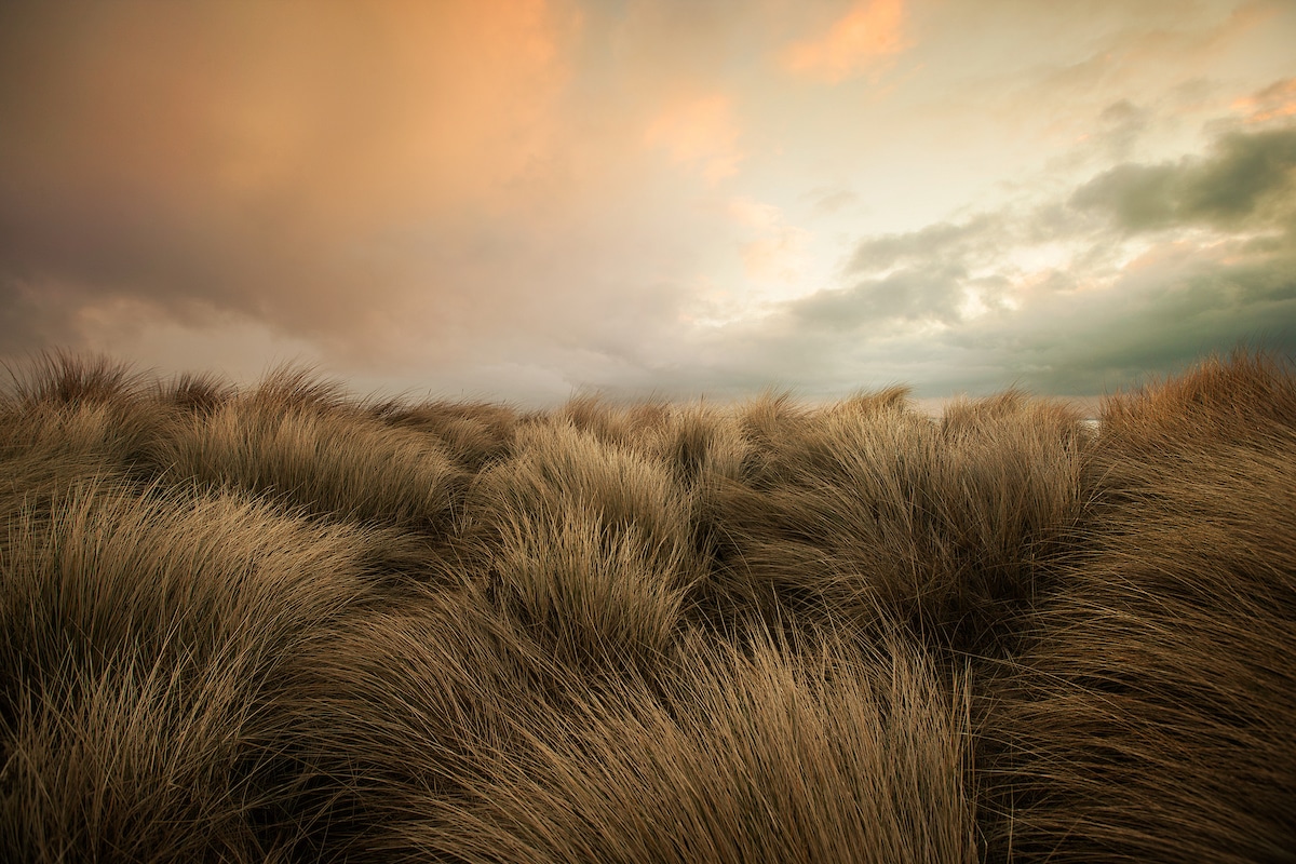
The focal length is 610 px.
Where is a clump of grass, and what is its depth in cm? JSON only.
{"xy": [313, 456], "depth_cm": 280.3}
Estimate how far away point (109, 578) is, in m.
1.468
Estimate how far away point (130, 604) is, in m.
1.470
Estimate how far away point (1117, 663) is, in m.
1.283
